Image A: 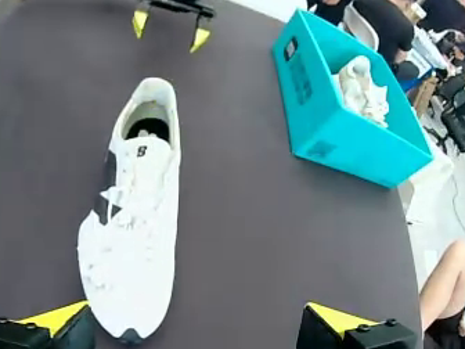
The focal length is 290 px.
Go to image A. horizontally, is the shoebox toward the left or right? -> right
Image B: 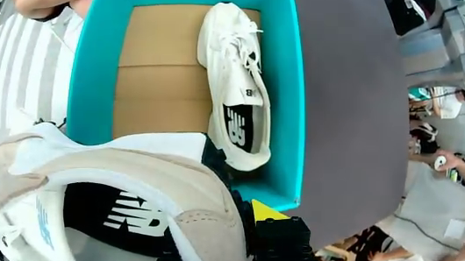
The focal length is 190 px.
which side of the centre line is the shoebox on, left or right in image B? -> left
